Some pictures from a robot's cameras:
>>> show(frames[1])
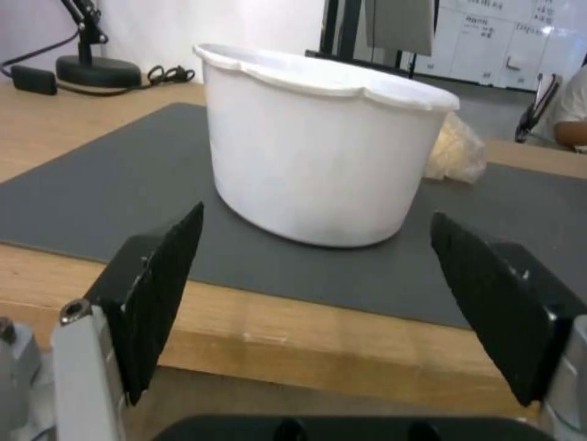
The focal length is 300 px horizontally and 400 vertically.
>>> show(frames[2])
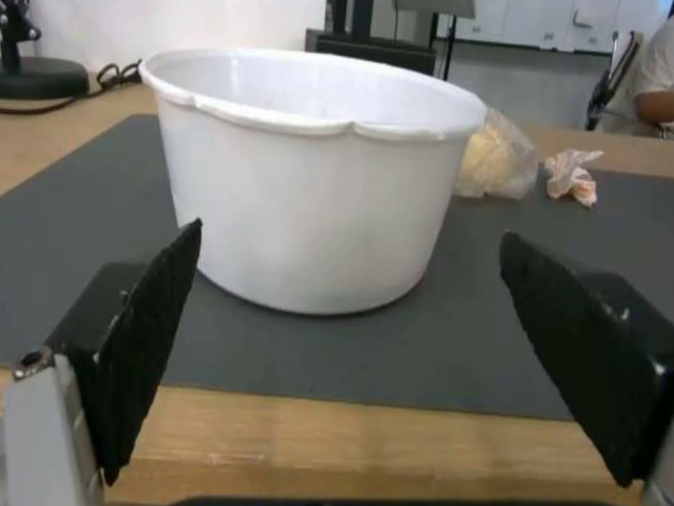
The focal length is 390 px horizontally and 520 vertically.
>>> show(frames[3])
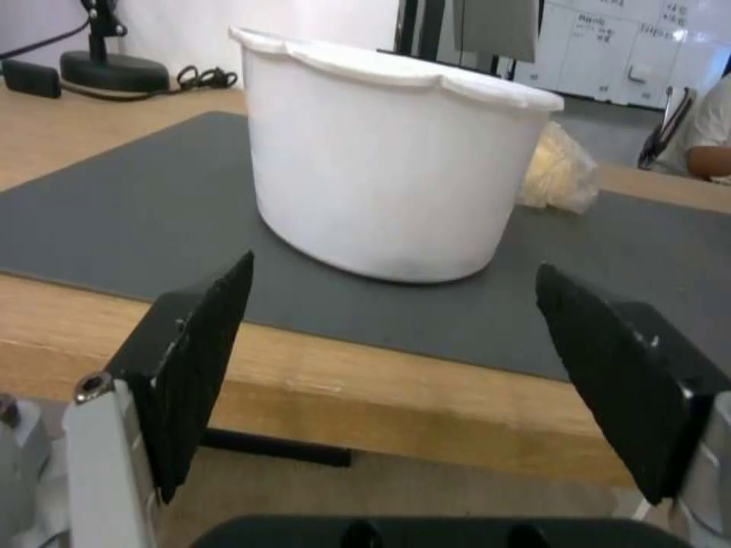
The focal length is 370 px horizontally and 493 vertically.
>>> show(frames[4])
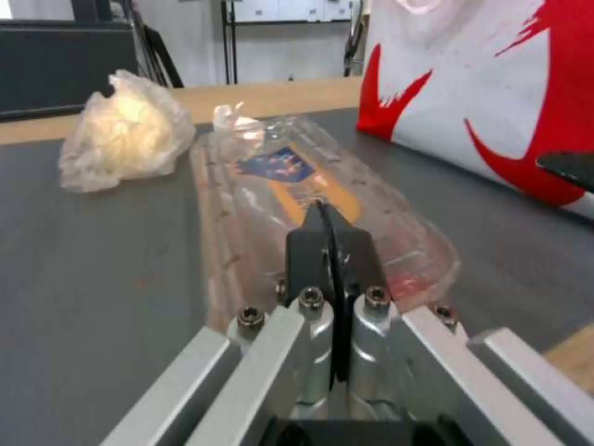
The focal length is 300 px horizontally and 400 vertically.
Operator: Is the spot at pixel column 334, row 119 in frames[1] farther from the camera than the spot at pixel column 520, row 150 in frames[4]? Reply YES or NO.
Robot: NO
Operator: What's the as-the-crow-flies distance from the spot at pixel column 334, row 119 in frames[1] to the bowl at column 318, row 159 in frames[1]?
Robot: ~2.3 cm
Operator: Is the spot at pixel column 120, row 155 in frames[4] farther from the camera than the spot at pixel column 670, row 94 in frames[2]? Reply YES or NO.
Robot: NO
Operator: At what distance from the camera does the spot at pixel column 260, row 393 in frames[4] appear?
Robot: ~6.7 cm
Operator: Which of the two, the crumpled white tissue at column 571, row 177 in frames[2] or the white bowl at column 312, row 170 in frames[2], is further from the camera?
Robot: the crumpled white tissue
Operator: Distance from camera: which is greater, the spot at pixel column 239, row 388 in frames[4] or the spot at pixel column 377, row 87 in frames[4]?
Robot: the spot at pixel column 377, row 87 in frames[4]
